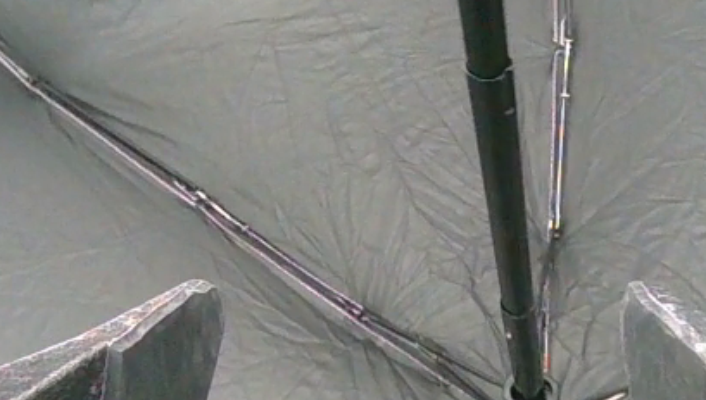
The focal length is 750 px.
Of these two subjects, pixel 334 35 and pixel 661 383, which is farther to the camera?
pixel 334 35

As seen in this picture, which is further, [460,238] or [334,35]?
[334,35]

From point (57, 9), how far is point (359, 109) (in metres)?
0.19

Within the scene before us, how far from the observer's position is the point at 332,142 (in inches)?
17.25

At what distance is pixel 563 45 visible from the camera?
0.43 meters

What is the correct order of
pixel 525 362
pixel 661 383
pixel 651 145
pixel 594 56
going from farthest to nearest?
pixel 594 56, pixel 651 145, pixel 525 362, pixel 661 383

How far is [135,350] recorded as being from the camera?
11.3 centimetres

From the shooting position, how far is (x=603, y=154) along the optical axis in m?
0.40

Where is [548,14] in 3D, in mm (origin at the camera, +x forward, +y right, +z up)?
(439, 118, 112)

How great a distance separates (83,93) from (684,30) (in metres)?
0.35

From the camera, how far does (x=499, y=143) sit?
0.17m

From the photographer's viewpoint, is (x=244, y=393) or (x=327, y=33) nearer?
(x=244, y=393)

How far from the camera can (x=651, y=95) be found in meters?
0.40

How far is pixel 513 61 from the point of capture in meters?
0.44

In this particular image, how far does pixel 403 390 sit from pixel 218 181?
0.16 meters

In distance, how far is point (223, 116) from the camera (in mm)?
453

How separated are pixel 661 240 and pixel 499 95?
25.4 centimetres

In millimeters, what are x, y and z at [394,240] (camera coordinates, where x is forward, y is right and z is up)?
(412, 24, -22)

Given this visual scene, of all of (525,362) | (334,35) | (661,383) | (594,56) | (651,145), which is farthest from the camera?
(334,35)

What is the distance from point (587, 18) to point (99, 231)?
30.3cm

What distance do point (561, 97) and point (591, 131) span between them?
0.088 feet

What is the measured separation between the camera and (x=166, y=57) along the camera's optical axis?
1.531ft

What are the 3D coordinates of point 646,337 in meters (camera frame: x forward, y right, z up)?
(0.121, 0.050, -0.023)
